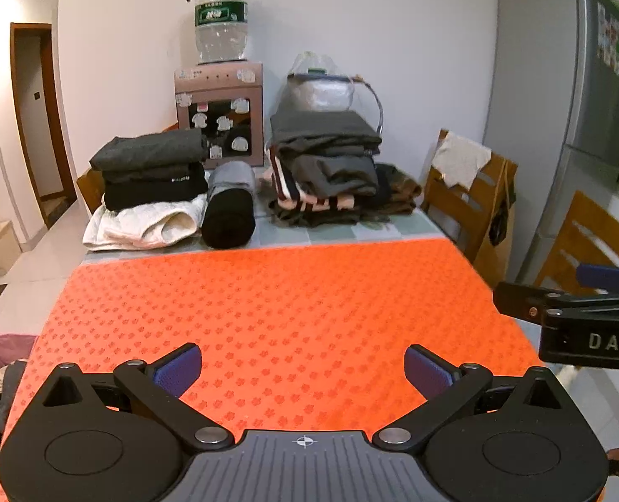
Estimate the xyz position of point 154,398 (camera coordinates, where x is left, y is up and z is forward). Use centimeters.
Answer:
(4.1, -3.9, 6.9)

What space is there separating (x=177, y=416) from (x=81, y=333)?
1.520ft

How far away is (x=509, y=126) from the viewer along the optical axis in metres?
1.115

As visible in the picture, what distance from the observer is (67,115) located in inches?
36.01

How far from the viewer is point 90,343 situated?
0.369m

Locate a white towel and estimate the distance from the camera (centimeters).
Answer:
(142, 226), 54.9 centimeters

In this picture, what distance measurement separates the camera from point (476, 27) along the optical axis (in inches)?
38.85

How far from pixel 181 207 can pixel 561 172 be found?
4.157 feet

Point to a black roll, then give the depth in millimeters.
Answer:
(227, 214), 561 millimeters

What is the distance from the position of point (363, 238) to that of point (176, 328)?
0.399m

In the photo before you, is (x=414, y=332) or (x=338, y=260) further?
(x=338, y=260)

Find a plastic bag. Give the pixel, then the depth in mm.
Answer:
(321, 89), 772 mm

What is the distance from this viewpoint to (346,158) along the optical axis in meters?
0.608

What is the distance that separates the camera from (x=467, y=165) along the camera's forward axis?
3.608 feet

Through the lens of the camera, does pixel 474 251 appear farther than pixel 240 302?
Yes

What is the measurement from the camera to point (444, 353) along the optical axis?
388 millimetres

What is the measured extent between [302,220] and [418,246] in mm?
246

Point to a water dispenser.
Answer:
(221, 110)

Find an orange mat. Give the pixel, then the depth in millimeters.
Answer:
(267,305), 461 millimeters

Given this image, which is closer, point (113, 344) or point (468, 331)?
point (113, 344)

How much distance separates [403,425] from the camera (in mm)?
62

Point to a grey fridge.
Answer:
[559, 126]

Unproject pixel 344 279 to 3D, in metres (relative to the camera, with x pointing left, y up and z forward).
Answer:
(-0.059, -0.048, 0.518)
